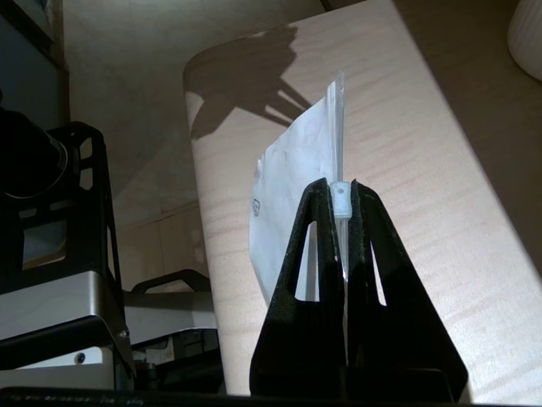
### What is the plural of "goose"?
Geese

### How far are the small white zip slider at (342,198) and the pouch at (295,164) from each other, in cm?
About 3.9 centimetres apart.

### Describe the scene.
A black two-fingered gripper is holding the edge of a thin white pouch, with a small pale blue-white piece between its fingertips. Below is a light wooden tabletop, with the gripper's shadow falling across it. Dark robot or equipment parts are visible on the left, and the floor can be seen beyond the table.

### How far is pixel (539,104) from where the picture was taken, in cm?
Roughly 24.8 centimetres.

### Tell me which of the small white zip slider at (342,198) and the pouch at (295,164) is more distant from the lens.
The pouch, I'd say.

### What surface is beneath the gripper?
It is a light wood-grain tabletop with a rounded corner.

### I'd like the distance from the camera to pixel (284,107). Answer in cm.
About 29.8 centimetres.

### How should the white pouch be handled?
Grip it gently by its edge, since it looks thin and could crumple or tear.

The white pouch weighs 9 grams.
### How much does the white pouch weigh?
The white pouch weighs 9 grams.

